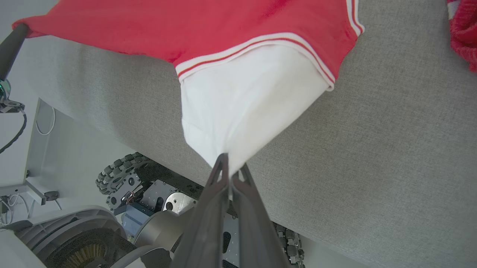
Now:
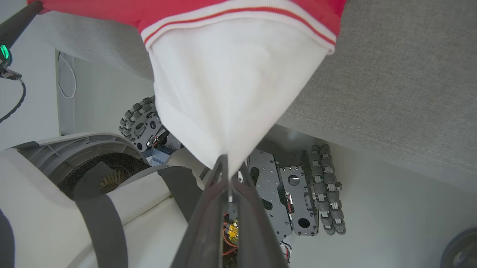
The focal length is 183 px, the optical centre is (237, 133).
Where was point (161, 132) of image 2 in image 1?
[138, 188]
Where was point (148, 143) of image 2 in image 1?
[123, 198]
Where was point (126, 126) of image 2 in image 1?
[104, 181]
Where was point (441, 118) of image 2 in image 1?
[358, 239]
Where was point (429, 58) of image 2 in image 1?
[347, 199]
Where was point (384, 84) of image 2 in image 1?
[320, 211]
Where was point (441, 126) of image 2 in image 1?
[358, 244]
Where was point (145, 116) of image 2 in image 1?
[124, 171]
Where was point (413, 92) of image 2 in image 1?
[339, 220]
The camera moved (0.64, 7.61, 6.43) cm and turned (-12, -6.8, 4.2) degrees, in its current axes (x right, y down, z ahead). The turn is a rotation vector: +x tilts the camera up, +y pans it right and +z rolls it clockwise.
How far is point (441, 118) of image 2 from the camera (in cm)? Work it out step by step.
Match in image 1: (358, 239)
Lens distortion: too large to triangulate
Depth ≈ 13.0 cm
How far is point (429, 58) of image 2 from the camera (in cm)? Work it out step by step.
Match in image 1: (347, 199)
Lens distortion: too large to triangulate
Depth ≈ 12.5 cm
